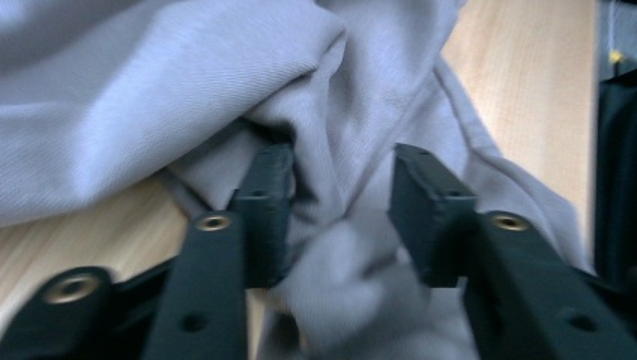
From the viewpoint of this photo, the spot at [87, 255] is 10 centimeters away.
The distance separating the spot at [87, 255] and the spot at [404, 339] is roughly 10 centimeters.
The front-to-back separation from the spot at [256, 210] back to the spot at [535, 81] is 9 centimeters.
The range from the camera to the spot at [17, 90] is 10 centimeters.
